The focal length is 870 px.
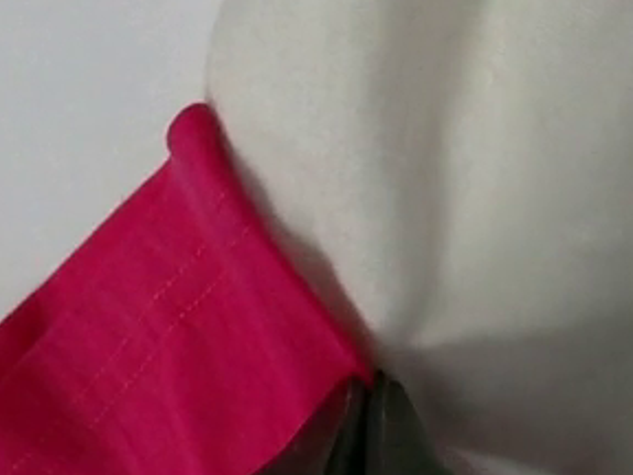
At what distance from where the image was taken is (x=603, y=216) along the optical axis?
0.112m

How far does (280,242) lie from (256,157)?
1.6cm

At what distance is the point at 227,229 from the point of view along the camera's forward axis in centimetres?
15.5

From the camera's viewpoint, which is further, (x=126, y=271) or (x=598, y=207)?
(x=126, y=271)

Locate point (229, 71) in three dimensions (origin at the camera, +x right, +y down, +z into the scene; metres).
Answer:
(-0.013, -0.025, 0.137)

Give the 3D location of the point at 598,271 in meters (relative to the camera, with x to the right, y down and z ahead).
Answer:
(0.038, 0.005, 0.114)

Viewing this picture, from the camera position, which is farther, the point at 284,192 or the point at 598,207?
the point at 284,192

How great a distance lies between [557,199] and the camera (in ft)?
0.376

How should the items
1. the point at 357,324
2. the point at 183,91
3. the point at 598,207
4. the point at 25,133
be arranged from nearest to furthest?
1. the point at 598,207
2. the point at 357,324
3. the point at 183,91
4. the point at 25,133

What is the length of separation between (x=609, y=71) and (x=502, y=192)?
23 millimetres

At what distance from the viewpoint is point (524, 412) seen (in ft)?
0.426

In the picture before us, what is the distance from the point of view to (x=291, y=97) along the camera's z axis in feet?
0.419

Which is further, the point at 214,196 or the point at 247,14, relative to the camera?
the point at 214,196

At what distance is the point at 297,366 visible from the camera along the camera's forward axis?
0.155 meters

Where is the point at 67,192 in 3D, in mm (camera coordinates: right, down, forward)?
(-53, -9, 192)

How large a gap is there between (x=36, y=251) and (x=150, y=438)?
5.0 cm

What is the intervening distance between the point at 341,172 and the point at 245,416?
7.1 centimetres

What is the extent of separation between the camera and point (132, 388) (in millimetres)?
193

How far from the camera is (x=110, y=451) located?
20.3cm

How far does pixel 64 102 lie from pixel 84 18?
0.062 feet

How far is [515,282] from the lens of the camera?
122mm

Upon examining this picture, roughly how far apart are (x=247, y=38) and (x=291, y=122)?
14 mm

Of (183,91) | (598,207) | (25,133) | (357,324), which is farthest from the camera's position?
(25,133)
